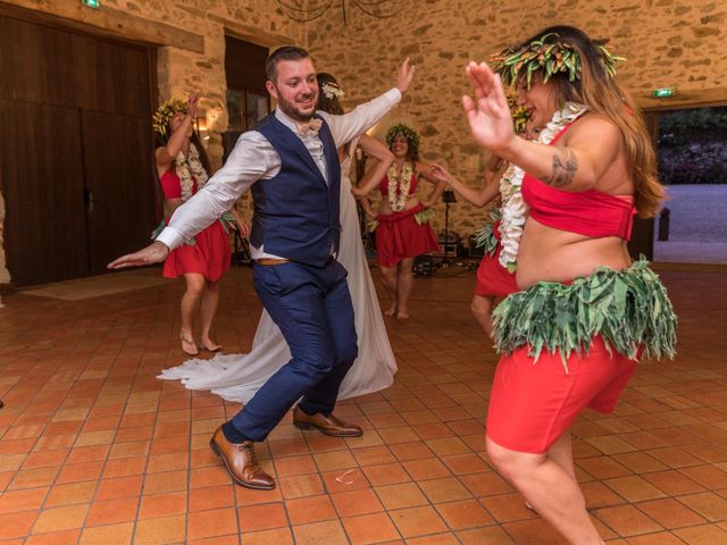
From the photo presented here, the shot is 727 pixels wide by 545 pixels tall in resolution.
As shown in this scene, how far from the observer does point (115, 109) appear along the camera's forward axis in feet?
28.9

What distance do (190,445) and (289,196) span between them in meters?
1.34

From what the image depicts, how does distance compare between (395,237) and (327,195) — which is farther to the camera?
(395,237)

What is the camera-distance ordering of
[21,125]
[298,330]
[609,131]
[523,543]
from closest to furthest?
1. [609,131]
2. [523,543]
3. [298,330]
4. [21,125]

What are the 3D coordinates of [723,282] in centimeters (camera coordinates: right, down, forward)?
(446, 12, 799)

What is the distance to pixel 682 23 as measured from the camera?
891 cm

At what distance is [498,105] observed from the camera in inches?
56.7

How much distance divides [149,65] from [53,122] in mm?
1783

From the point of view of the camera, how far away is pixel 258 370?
3762mm

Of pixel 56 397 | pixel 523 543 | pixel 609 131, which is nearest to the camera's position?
pixel 609 131

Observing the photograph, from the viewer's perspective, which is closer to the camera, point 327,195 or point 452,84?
point 327,195

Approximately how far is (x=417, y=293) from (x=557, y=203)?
18.9 ft

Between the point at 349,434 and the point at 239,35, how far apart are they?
9007 mm

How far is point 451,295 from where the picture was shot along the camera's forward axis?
7.27 metres

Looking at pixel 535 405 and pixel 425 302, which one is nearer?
pixel 535 405

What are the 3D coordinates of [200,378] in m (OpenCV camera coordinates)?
(-1.01, 0.65, 3.98)

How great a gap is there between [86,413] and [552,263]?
9.10 ft

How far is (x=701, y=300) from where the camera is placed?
6812 mm

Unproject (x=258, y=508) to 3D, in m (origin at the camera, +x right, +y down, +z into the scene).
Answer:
(-0.40, 0.90, 2.46)

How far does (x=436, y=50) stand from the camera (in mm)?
10992

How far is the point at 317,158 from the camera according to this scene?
8.87 feet

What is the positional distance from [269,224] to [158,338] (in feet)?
9.76

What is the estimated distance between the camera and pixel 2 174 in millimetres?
7488
